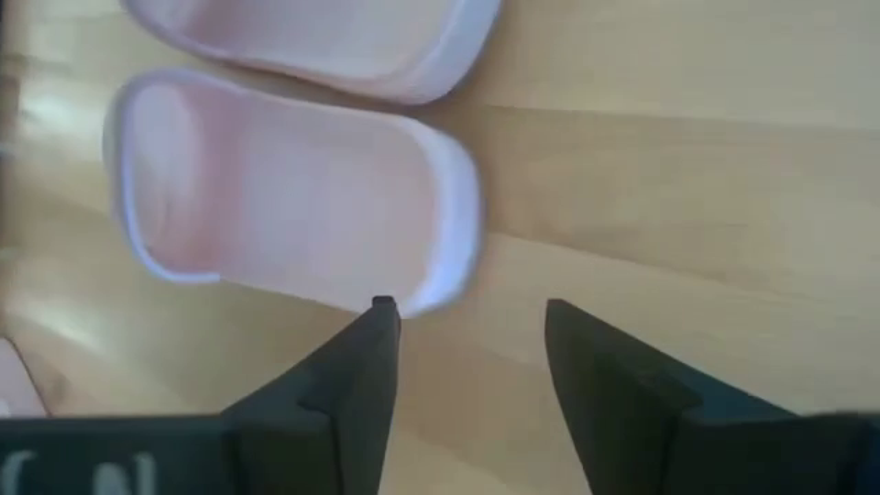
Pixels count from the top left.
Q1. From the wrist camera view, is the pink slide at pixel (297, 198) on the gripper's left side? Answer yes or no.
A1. Yes.

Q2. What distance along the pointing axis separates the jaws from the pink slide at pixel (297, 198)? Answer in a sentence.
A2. Measured along the approach axis, the fingertips are short of the pink slide at pixel (297, 198) by 10.4cm.

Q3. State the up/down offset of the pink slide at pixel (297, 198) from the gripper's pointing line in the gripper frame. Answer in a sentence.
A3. Looking through the wrist camera, the vertical separation between the gripper's forward line and the pink slide at pixel (297, 198) is 0.4cm up.

